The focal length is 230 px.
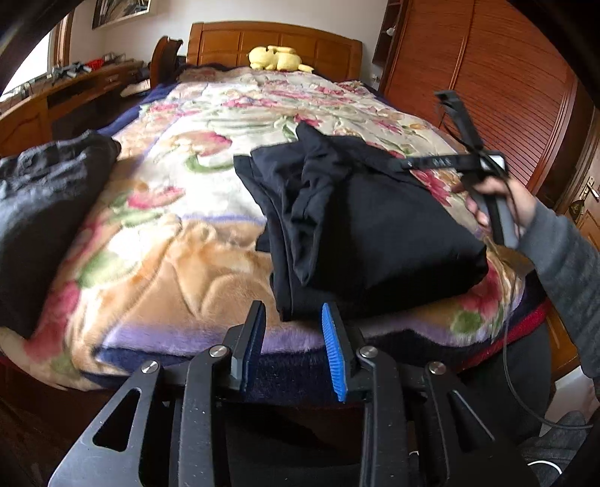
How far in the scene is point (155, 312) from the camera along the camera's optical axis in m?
0.127

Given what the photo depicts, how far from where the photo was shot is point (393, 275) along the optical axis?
0.522 ft

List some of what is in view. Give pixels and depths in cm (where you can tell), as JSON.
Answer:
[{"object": "black garment", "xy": [375, 229]}, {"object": "wooden wardrobe", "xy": [488, 94]}, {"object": "floral blanket", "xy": [195, 210], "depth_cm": 24.2}, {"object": "cluttered desk", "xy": [75, 82]}, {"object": "yellow plush toy", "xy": [279, 58], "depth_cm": 115.0}]

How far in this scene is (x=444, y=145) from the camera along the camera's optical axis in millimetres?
671

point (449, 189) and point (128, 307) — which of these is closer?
point (128, 307)

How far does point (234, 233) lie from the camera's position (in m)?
0.217

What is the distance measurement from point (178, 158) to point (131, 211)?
0.156 metres

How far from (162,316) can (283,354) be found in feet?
0.269

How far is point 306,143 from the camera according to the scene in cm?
28.8

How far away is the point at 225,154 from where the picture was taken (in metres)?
0.350

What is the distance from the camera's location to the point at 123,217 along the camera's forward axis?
20.7 cm

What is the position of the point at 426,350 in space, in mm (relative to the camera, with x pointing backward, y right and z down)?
(-163, 114, 85)

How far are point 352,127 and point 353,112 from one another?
0.199m

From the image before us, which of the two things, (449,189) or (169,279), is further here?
(449,189)

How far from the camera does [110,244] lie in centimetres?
17.4

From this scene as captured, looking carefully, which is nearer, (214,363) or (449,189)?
(214,363)

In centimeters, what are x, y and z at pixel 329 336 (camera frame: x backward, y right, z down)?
(-9.4, 1.5, 3.7)

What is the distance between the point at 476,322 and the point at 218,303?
26.0 centimetres
